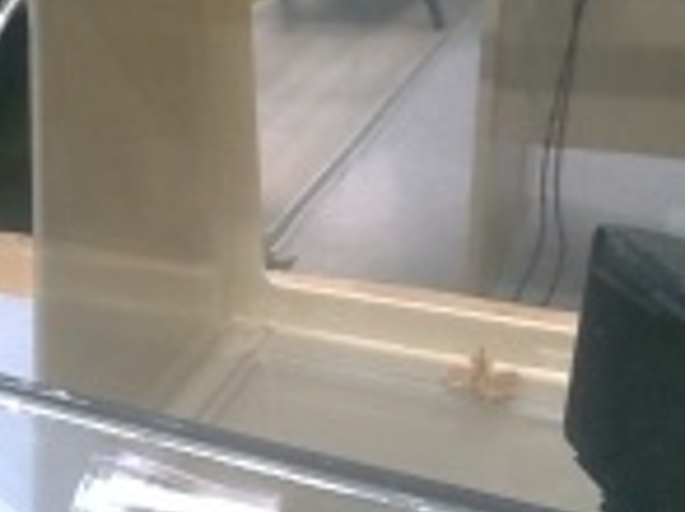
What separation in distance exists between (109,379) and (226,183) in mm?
62

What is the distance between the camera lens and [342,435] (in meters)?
0.239

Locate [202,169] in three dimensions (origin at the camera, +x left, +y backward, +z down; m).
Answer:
(0.036, -0.253, -0.022)

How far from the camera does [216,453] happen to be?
0.112 meters

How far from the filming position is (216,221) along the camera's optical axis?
0.261 m

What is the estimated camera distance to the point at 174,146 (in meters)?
0.239

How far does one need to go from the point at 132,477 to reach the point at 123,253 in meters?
0.100

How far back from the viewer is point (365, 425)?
0.789 ft

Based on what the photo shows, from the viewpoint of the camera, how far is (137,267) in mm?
229

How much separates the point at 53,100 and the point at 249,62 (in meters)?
0.069

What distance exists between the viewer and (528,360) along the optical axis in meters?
0.255

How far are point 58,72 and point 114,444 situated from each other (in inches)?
3.70

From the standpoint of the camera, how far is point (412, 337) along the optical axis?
26.3 cm

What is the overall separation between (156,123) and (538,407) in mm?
111

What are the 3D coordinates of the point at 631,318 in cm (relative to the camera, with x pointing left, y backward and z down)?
(-2.7, -10.2, 0.6)

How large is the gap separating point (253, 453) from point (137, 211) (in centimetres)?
12.4

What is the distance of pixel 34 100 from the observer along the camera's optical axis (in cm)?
18.5

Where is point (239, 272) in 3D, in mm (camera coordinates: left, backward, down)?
(28, -270, 4)
